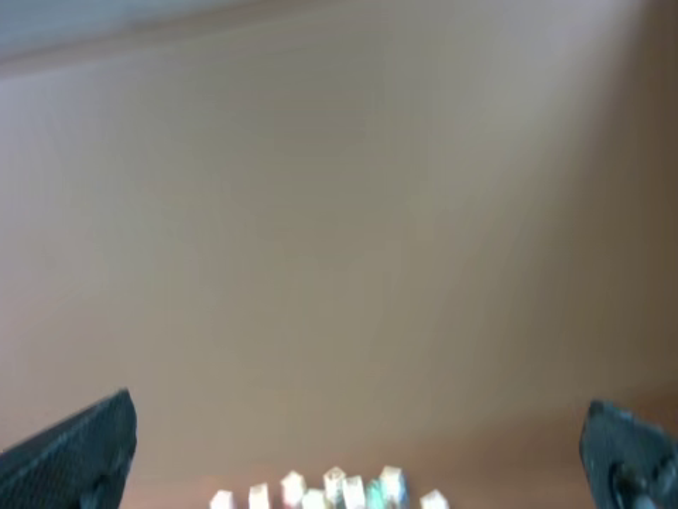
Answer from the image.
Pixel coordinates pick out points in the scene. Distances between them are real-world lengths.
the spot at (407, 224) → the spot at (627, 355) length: 454mm
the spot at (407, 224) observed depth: 705mm
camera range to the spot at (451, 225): 704mm
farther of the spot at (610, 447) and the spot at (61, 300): the spot at (61, 300)
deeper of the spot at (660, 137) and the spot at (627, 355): the spot at (627, 355)
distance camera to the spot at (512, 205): 691mm
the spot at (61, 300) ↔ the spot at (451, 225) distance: 642mm
